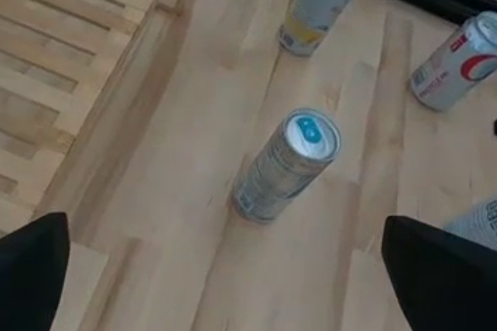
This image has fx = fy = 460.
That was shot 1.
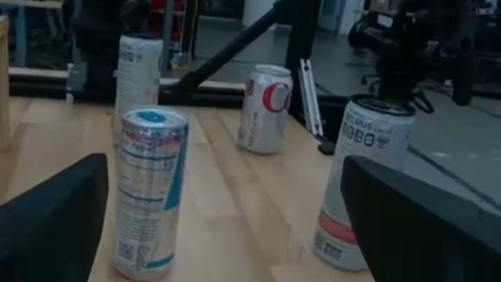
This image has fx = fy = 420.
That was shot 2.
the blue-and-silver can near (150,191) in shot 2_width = 0.051 meters
